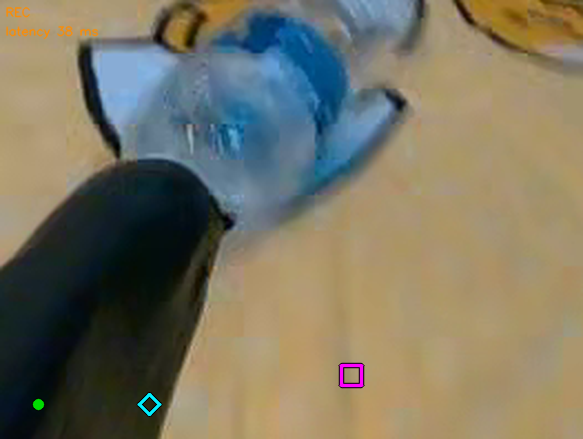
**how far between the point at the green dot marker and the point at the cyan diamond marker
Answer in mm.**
25

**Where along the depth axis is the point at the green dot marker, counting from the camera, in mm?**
66

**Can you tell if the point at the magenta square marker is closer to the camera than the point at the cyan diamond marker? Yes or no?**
No

